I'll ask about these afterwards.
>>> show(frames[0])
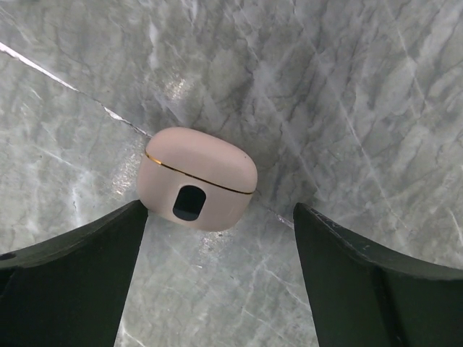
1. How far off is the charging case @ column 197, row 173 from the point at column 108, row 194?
The direct distance between the point at column 108, row 194 and the charging case @ column 197, row 173 works out to 59 millimeters.
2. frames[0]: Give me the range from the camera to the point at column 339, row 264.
The camera is separated from the point at column 339, row 264 by 88 millimeters.
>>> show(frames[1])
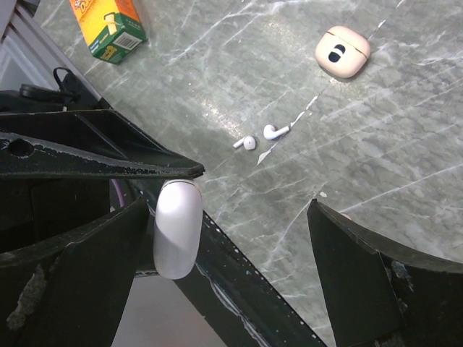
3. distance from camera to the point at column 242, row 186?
The depth at the point at column 242, row 186 is 380 millimeters.
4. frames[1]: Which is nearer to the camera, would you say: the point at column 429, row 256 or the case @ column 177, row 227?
Of the point at column 429, row 256 and the case @ column 177, row 227, the one in front from the camera's view is the point at column 429, row 256.
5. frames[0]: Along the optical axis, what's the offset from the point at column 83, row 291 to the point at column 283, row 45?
From the camera, the point at column 283, row 45 is more distant than the point at column 83, row 291 by 36 millimeters.
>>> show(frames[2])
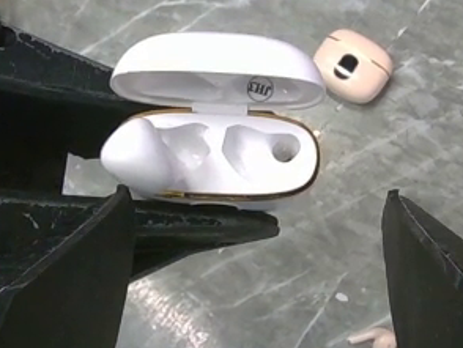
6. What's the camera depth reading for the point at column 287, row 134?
The depth at the point at column 287, row 134 is 160 millimeters.
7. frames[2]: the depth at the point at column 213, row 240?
The point at column 213, row 240 lies at roughly 172 millimeters from the camera.
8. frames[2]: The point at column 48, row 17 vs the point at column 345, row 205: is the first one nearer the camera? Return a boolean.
False
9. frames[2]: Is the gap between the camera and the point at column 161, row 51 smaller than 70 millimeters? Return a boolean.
False
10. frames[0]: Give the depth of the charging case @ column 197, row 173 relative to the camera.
The charging case @ column 197, row 173 sits 121 millimeters from the camera.
